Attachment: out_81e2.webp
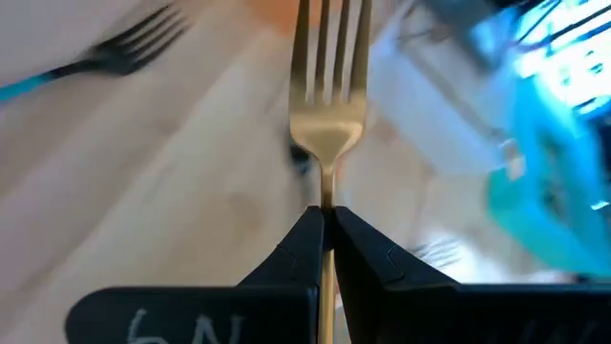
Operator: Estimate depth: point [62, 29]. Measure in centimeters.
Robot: 19.5 cm
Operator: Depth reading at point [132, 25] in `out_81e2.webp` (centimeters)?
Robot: 22.0 cm
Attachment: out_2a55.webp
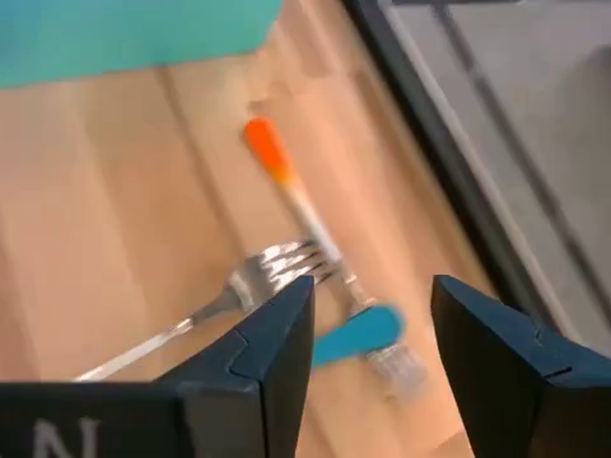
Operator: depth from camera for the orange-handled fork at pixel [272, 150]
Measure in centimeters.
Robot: 24.2 cm
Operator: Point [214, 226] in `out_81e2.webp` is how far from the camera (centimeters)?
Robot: 21.1 cm
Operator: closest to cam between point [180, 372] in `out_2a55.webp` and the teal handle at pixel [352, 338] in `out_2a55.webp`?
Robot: Point [180, 372] in `out_2a55.webp`
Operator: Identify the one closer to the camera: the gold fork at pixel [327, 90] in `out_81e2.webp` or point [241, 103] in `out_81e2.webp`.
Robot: The gold fork at pixel [327, 90] in `out_81e2.webp`
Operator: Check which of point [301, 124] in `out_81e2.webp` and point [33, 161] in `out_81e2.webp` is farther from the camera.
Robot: Point [33, 161] in `out_81e2.webp`
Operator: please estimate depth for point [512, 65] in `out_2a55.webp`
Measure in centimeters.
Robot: 165.8 cm
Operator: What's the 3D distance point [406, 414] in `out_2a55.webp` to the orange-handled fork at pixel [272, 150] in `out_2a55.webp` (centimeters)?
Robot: 16.0 cm
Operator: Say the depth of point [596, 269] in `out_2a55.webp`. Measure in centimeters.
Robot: 137.1 cm
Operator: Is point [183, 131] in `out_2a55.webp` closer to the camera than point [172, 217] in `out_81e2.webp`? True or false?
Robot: False
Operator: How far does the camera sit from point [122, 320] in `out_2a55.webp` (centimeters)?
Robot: 19.5 cm
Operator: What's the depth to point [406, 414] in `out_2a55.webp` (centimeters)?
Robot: 20.8 cm
